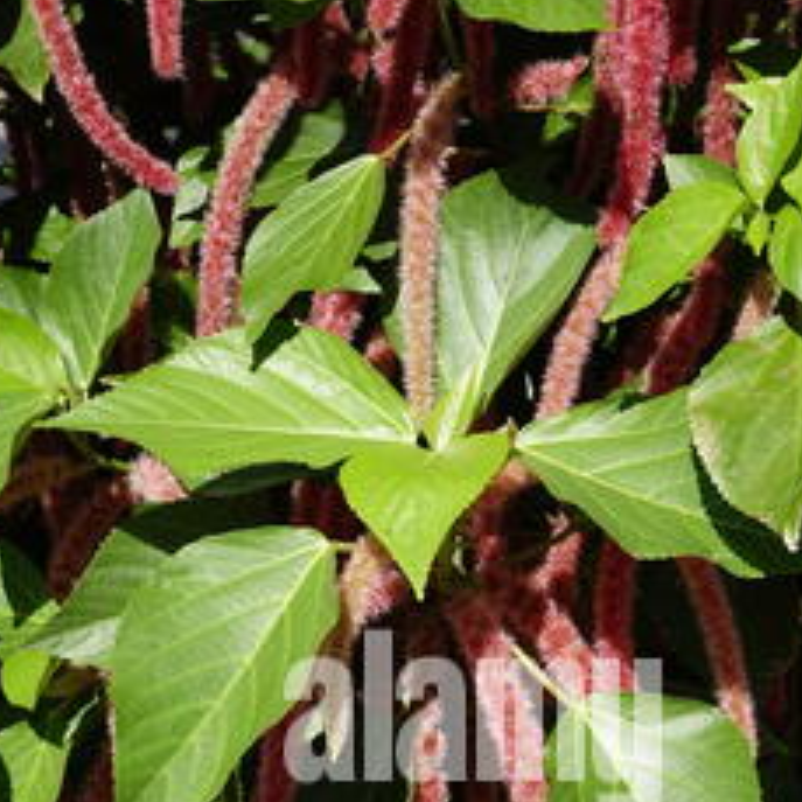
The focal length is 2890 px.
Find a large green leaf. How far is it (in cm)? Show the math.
Location: (250, 408)
Opposite edges: (57, 422), (401, 401)
Span in the image = sqrt((401 - 57)^2 + (422 - 401)^2) = 345 px
Actual span ≈ 13.3 cm
Distance from the camera = focal length * actual span / span in the image = 2890 * 13.3 / 345 = 111.4 cm
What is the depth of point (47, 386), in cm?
120.5
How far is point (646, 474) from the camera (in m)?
1.107
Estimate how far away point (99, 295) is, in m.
1.208
